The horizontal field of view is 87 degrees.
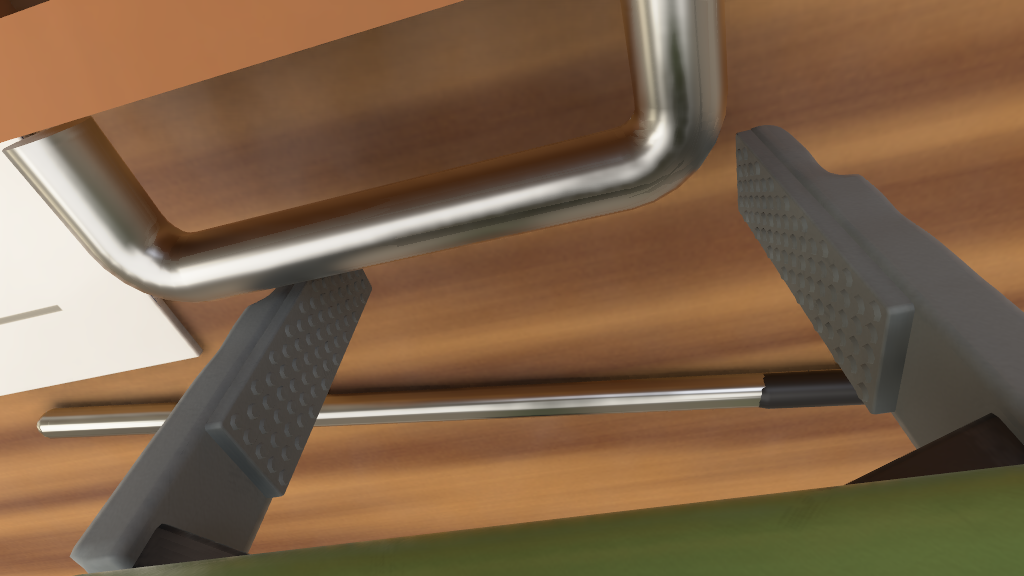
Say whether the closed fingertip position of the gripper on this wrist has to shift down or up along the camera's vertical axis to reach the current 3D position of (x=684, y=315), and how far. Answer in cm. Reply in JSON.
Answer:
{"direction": "down", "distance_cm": 2.8}

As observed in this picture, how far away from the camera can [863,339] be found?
0.082m

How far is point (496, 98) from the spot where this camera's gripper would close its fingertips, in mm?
35

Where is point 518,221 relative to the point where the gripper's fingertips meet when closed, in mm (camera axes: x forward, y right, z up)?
(-42, -5, -6)

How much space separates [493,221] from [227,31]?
0.175 feet

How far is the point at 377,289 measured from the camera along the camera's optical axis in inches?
7.42

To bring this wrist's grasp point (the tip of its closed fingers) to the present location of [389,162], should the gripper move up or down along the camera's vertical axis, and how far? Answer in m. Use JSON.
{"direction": "up", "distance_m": 0.019}

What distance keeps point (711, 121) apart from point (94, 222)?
0.391 feet

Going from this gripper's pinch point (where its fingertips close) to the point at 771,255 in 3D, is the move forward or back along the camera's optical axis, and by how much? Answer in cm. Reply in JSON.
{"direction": "back", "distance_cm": 2.6}

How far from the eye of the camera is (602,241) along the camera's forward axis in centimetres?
17.4

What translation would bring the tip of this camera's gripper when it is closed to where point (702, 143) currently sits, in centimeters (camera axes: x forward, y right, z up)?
(-5.1, 2.7, 0.7)

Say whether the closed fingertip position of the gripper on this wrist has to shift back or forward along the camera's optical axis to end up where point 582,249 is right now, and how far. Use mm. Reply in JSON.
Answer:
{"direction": "forward", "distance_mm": 31}

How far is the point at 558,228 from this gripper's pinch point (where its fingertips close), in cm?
2.8

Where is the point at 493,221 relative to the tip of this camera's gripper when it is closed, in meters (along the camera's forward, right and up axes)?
(-0.042, -0.010, -0.006)

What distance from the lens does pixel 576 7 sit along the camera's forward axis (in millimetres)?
134

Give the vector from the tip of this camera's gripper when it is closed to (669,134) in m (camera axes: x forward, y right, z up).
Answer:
(-0.053, 0.021, 0.008)

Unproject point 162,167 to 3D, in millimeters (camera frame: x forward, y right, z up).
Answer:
(164, -107, 37)

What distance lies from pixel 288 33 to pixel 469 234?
51 mm

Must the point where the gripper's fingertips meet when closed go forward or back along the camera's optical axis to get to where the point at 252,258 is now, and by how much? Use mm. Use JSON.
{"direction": "back", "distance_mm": 34}

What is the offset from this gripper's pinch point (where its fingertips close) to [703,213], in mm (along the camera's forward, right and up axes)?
(21, 53, 5)
